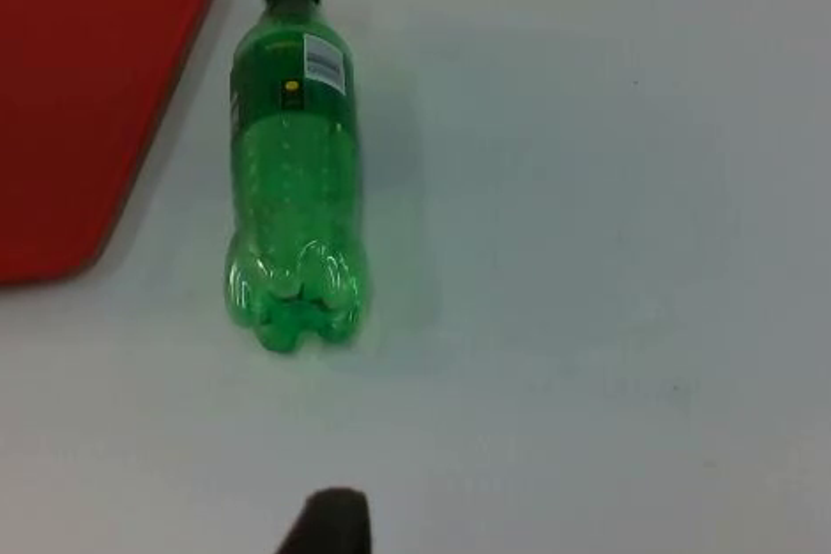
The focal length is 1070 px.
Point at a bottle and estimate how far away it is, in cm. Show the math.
Pixel: (296, 255)
Endpoints: (232, 156), (359, 156)
Span in the image = 359 − 232 = 127 px
Physical span ≈ 5.8 cm
Depth = focal length × physical span / span in the image = 1070 × 5.8 / 127 = 48.9 cm
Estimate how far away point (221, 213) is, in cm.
53.3
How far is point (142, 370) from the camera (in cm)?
47.3
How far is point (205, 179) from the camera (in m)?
0.549
